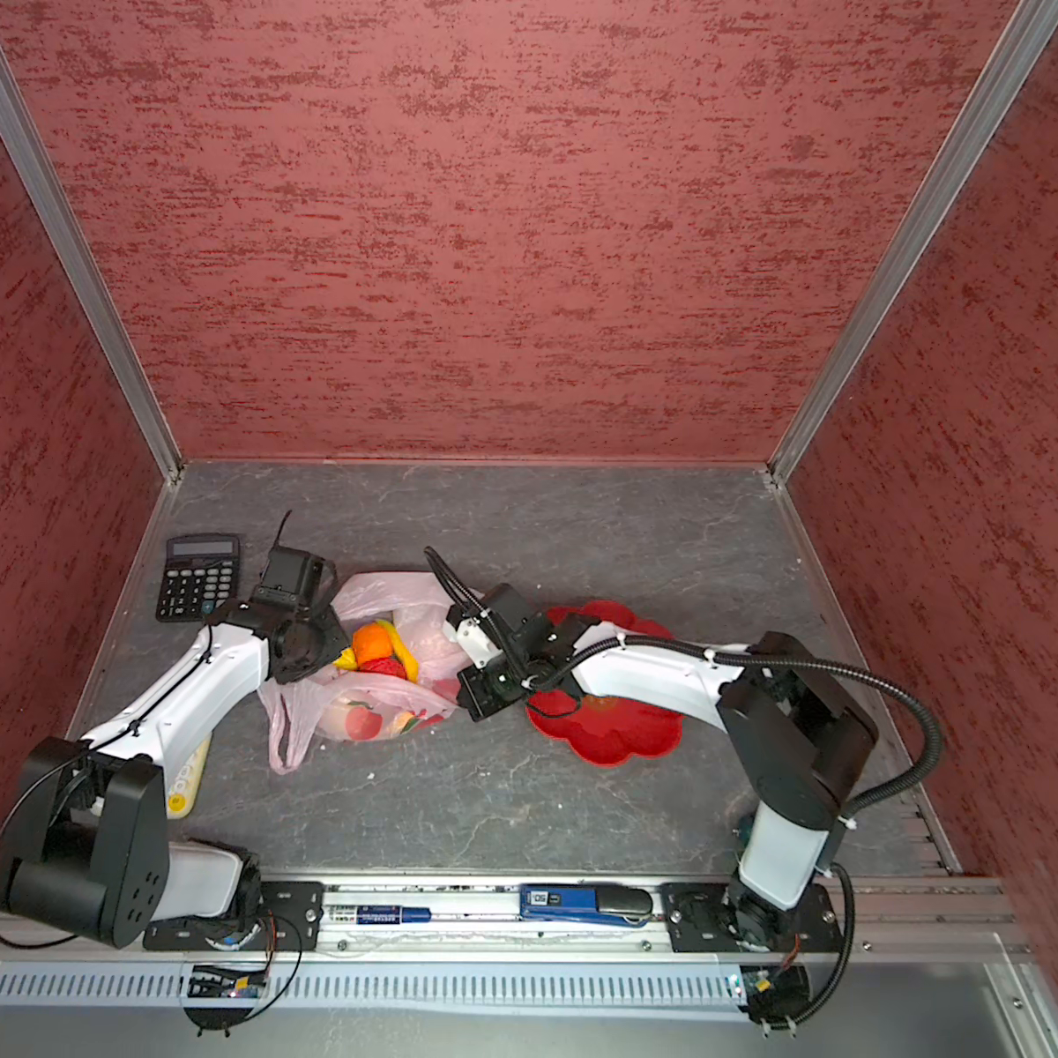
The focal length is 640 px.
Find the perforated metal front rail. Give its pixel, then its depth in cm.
(294, 985), 71.5 cm
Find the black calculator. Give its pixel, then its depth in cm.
(201, 575), 104.2 cm
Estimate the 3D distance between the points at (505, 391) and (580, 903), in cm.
78.5
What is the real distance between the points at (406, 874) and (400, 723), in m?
0.18
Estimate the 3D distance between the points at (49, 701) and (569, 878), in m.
0.75
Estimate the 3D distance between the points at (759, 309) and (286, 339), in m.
0.77
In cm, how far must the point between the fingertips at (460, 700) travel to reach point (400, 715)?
8.6
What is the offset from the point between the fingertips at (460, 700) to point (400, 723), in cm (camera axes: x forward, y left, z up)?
-1.2, 8.3, -2.8
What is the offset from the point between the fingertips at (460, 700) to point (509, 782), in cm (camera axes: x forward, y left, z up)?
-3.6, -6.5, -10.1
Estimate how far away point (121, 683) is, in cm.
95.2
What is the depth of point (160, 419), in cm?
118.8
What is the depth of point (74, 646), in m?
0.97
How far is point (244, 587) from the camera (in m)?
1.06
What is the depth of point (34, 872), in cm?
42.8
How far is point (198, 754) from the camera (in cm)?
86.2
